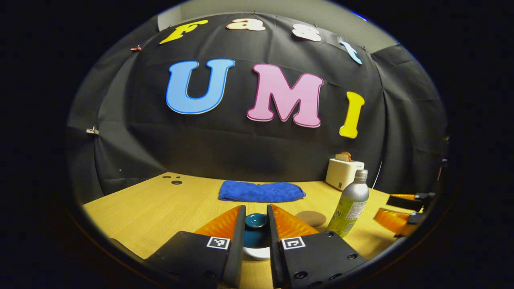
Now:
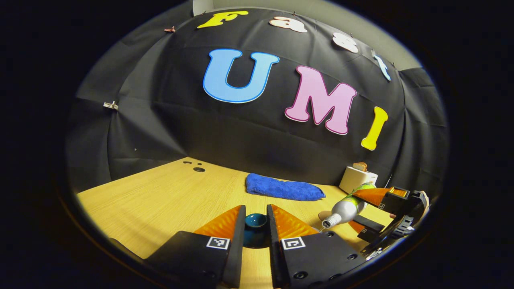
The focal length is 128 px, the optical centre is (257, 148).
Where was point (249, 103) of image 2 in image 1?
[211, 112]
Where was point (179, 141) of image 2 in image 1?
[156, 157]
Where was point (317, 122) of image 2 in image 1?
[283, 118]
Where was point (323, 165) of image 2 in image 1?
[301, 162]
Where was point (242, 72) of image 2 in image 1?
[200, 81]
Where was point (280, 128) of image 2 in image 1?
[246, 131]
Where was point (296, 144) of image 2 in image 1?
[266, 145]
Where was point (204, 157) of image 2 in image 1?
[182, 170]
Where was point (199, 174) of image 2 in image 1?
[176, 186]
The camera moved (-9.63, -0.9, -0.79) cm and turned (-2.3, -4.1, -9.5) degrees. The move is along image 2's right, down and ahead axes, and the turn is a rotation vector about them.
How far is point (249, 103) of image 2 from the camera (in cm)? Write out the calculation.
Match in image 1: (211, 112)
Lens distortion: too large to triangulate
Depth by eye: about 53.2 cm
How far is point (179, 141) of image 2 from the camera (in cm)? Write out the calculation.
Match in image 1: (156, 157)
Lens distortion: too large to triangulate
Depth by eye: about 58.4 cm
